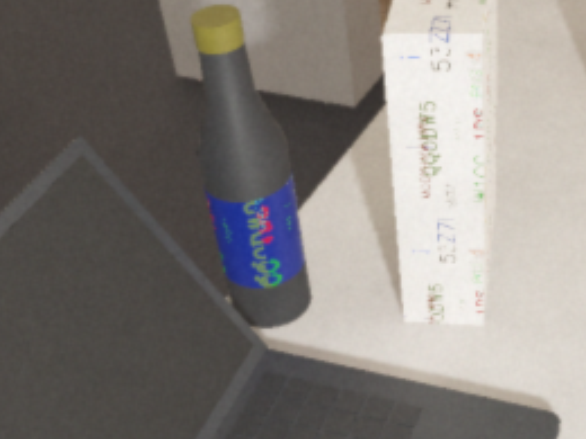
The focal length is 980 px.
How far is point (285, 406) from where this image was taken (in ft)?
2.07

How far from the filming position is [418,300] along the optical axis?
26.81 inches

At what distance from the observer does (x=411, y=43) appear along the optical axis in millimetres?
560

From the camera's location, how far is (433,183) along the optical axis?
61.6cm

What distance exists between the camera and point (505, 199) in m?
0.79

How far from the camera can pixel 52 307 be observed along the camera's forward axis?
570 millimetres

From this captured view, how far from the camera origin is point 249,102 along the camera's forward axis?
2.026ft

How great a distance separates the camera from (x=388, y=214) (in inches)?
31.42
